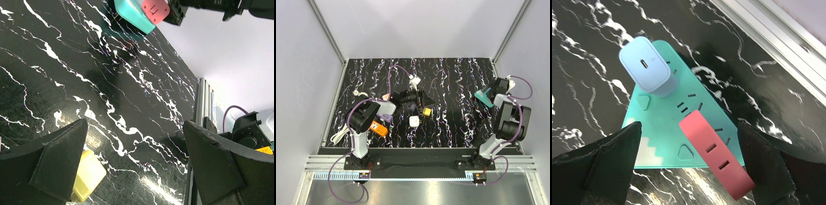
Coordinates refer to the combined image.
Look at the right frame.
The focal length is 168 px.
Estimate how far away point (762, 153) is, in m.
0.097
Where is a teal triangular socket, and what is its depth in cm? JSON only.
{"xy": [685, 153], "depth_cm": 16.0}
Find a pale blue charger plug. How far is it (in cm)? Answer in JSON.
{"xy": [648, 66], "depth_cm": 12.7}
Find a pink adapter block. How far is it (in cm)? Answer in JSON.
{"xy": [716, 156], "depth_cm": 10.1}
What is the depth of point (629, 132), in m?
0.121
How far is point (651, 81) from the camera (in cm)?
12.8
